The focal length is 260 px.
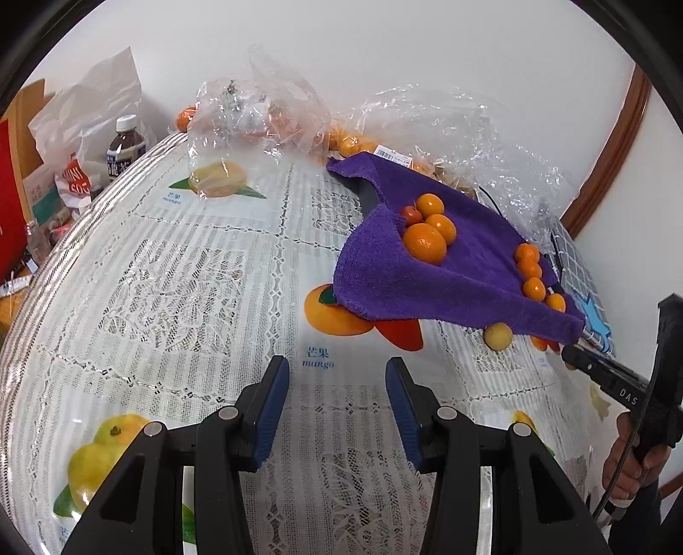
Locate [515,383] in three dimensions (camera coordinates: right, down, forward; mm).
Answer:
(151, 74, 177)

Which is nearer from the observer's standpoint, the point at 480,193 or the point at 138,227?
the point at 138,227

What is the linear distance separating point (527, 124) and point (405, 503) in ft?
2.264

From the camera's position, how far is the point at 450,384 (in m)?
0.153

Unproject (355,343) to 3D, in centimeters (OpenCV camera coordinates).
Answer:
(1.0, 2.7, 14.9)

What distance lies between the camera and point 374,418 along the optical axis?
0.123 meters

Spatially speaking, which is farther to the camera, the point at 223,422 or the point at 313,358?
the point at 313,358

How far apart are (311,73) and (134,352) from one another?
0.468 meters

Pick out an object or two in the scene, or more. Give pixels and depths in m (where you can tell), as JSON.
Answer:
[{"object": "towel", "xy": [448, 273], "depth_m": 0.167}, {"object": "bottle", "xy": [124, 147]}]

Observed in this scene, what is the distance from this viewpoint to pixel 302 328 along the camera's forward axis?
5.63 inches

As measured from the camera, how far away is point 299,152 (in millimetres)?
301

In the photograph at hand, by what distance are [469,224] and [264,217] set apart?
29.8 centimetres

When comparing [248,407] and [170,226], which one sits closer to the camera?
[248,407]

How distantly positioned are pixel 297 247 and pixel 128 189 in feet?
0.563

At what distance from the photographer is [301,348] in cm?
13.5

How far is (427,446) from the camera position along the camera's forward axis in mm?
67

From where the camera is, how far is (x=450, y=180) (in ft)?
1.253

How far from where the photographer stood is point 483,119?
382mm
